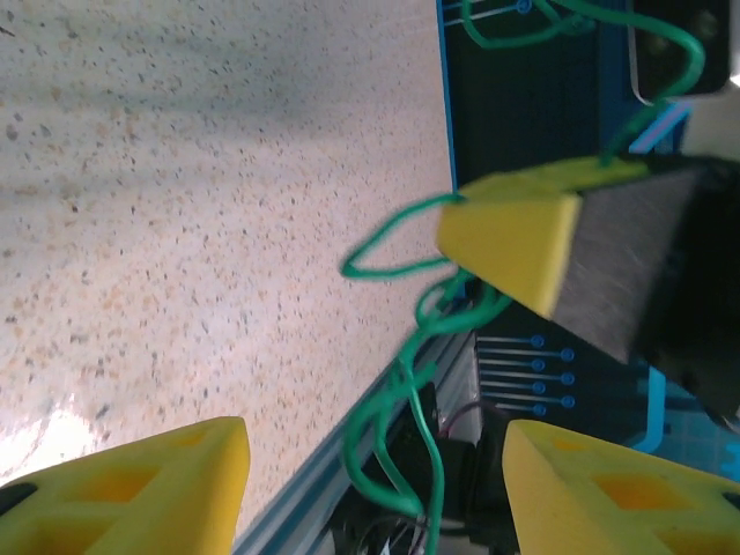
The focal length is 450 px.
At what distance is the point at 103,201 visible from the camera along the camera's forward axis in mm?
161

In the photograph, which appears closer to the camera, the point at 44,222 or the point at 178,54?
the point at 44,222

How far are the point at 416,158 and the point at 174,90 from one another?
29.7 centimetres

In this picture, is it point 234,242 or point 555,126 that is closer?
point 234,242

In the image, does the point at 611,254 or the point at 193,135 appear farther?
the point at 193,135

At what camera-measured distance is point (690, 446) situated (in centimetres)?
58.7

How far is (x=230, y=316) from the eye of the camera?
218 millimetres

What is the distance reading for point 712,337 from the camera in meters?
0.13

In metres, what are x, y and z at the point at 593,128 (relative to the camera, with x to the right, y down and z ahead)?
(0.265, -0.175, 0.529)

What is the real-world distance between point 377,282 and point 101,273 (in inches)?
9.08

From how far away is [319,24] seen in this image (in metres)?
0.29

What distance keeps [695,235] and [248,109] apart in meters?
0.20

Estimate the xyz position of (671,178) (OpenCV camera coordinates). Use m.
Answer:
(0.081, -0.026, 0.120)

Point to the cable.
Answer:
[399, 399]

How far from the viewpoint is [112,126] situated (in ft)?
0.54

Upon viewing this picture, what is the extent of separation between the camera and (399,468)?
36.0 centimetres

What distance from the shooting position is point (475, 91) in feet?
1.88

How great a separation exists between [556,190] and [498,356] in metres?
0.56
